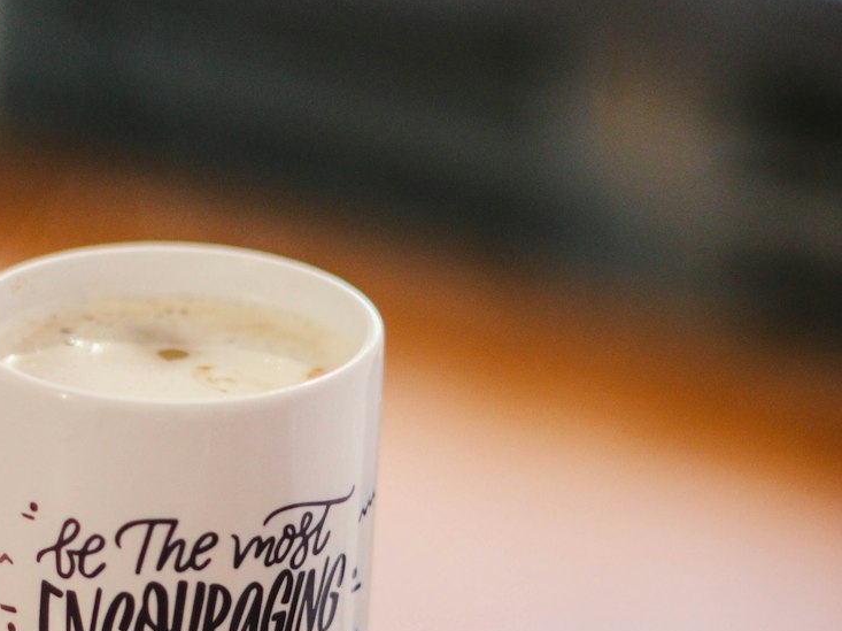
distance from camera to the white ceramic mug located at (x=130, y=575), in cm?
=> 53.1
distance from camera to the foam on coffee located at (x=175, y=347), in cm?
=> 59.4
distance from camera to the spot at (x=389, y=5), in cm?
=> 173.0
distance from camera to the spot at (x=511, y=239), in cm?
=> 179.4
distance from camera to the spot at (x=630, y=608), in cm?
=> 130.9
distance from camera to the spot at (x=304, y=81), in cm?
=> 181.6
